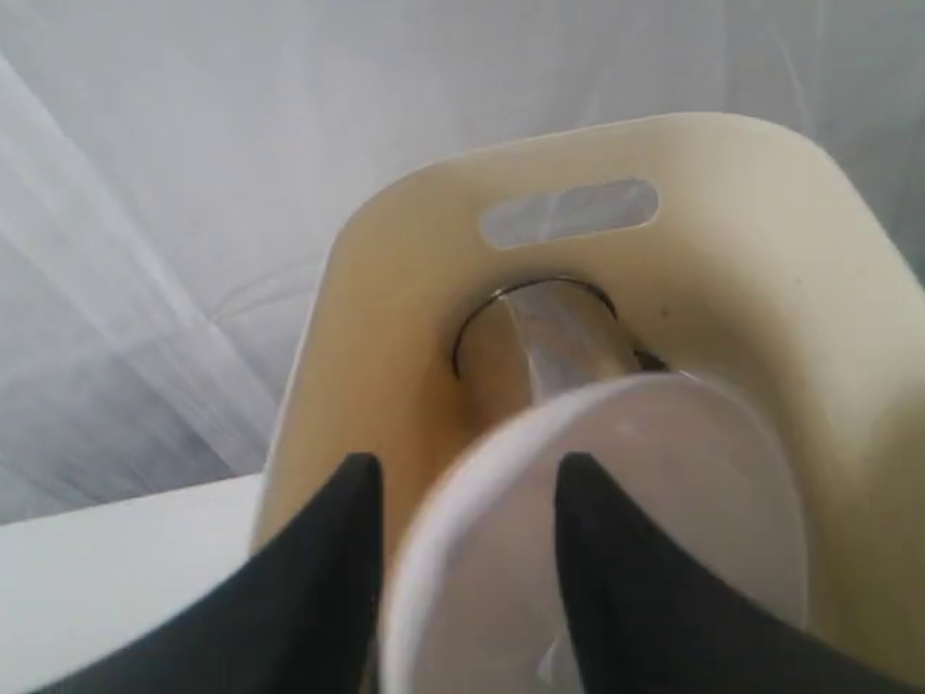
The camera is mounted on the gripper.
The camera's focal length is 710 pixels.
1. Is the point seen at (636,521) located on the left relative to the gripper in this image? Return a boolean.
false
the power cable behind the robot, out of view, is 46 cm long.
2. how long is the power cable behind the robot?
it's 46 cm long.
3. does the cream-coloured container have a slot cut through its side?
yes, there's a rounded slot near its top edge.
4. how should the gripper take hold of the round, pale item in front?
close the jaws gently on its rim so it doesn't slip or get squashed.
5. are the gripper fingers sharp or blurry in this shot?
blurry and out of focus
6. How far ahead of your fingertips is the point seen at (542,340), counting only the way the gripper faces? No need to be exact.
7 inches
